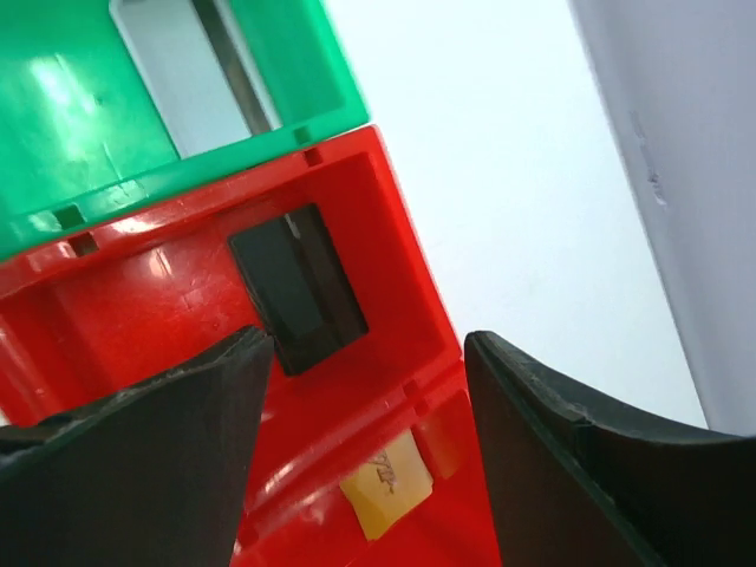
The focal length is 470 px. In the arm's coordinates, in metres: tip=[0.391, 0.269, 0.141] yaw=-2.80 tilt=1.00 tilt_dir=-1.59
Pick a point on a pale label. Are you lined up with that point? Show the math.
Pale label: pixel (384, 482)
Going straight down, the gripper lands at: (264, 320)
Error right in the picture ≈ 0.078 m
Error up in the picture ≈ -0.102 m
Picture right, in the arm's axes = (cos(yaw), sin(yaw)) = (cos(-2.80), sin(-2.80)) = (-0.942, -0.335)
Picture up, in the arm's axes = (-sin(yaw), cos(yaw)) = (0.335, -0.942)
Move = error right * picture right + error up * picture up = 0.078 * (-0.942, -0.335) + (-0.102) * (0.335, -0.942) = (-0.108, 0.070) m
New position = tip + move = (0.391, 0.269) + (-0.108, 0.070) = (0.283, 0.339) m
Length of the move = sqrt((-0.108)^2 + 0.070^2) = 0.129 m
Lined up (within 0.02 m)? 0.129 >= 0.02, so no
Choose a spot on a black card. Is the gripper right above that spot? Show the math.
Black card: pixel (297, 287)
Going straight down, the gripper lands at: (264, 320)
Error right in the picture ≈ 0.018 m
Error up in the picture ≈ 0.018 m
Picture right, in the arm's axes = (cos(yaw), sin(yaw)) = (cos(-2.80), sin(-2.80)) = (-0.942, -0.335)
Picture up, in the arm's axes = (-sin(yaw), cos(yaw)) = (0.335, -0.942)
Move = error right * picture right + error up * picture up = 0.018 * (-0.942, -0.335) + 0.018 * (0.335, -0.942) = (-0.011, -0.023) m
New position = tip + move = (0.391, 0.269) + (-0.011, -0.023) = (0.380, 0.246) m
Length of the move = sqrt((-0.011)^2 + (-0.023)^2) = 0.025 m
Lined up (within 0.02 m)? 0.025 >= 0.02, so no
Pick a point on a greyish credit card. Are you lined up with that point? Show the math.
Greyish credit card: pixel (195, 65)
Going straight down, the gripper lands at: (264, 320)
Error right in the picture ≈ -0.040 m
Error up in the picture ≈ 0.130 m
Picture right, in the arm's axes = (cos(yaw), sin(yaw)) = (cos(-2.80), sin(-2.80)) = (-0.942, -0.335)
Picture up, in the arm's axes = (-sin(yaw), cos(yaw)) = (0.335, -0.942)
Move = error right * picture right + error up * picture up = -0.040 * (-0.942, -0.335) + 0.130 * (0.335, -0.942) = (0.081, -0.109) m
New position = tip + move = (0.391, 0.269) + (0.081, -0.109) = (0.472, 0.160) m
Length of the move = sqrt(0.081^2 + (-0.109)^2) = 0.136 m
Lined up (within 0.02 m)? 0.136 >= 0.02, so no
